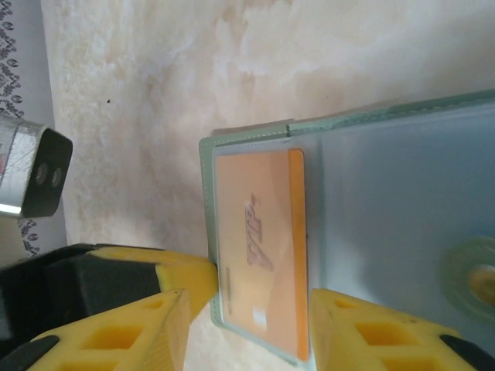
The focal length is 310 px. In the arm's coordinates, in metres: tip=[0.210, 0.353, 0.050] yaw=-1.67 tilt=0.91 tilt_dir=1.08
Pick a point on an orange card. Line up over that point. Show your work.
Orange card: at (259, 247)
Where the gripper would land: (320, 272)
Offset right in the picture ≈ -0.030 m
Offset up in the picture ≈ 0.003 m
Picture right, in the arm's axes = (cos(yaw), sin(yaw)) = (cos(-1.67), sin(-1.67)) = (-0.099, -0.995)
Picture up, in the arm's axes = (-sin(yaw), cos(yaw)) = (0.995, -0.099)
Move = offset right * picture right + offset up * picture up = -0.030 * (-0.099, -0.995) + 0.003 * (0.995, -0.099) = (0.006, 0.030) m
Goal = tip + move = (0.210, 0.353) + (0.006, 0.030) = (0.216, 0.383) m
Distance to move = sqrt(0.006^2 + 0.030^2) = 0.031 m
Lined up before moving (within 0.02 m)? 0.031 >= 0.02, so no
